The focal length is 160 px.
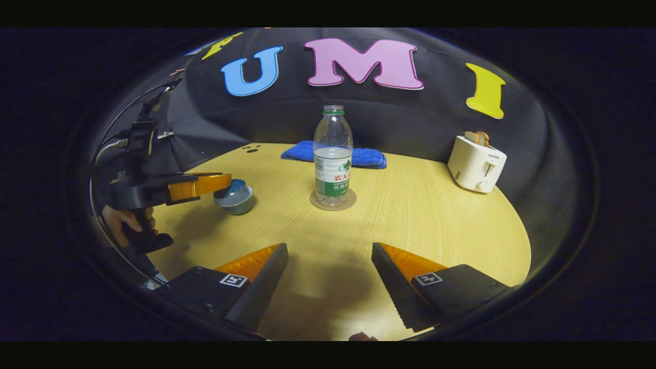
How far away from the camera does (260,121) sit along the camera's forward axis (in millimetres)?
580

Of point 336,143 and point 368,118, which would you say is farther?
point 368,118

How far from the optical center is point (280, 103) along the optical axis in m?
0.492

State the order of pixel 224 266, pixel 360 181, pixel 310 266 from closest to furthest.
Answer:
pixel 224 266 < pixel 310 266 < pixel 360 181

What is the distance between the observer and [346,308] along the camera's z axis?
0.120 m

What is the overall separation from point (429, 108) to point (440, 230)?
0.438 metres

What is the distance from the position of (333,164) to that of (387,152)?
1.358 ft

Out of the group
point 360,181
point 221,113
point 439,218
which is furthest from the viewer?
point 221,113

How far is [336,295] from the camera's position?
136 millimetres

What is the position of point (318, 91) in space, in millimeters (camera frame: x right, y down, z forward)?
(-35, -424, 419)

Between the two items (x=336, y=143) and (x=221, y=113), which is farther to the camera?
(x=221, y=113)

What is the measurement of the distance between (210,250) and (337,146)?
27.3 centimetres

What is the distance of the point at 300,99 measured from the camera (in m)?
0.461

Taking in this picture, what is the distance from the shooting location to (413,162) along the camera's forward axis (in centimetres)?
46.3

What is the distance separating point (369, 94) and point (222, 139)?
2.403ft

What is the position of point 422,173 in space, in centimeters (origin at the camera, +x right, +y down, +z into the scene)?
(27.1, -7.5, 38.2)

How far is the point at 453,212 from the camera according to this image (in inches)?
9.51

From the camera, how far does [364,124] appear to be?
0.483 meters

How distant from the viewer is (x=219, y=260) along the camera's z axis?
16.2 centimetres

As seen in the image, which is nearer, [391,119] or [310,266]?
[310,266]

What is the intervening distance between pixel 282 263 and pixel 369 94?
547 mm

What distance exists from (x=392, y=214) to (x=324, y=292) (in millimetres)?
180

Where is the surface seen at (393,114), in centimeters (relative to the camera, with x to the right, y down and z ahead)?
(21.9, -31.6, 41.1)
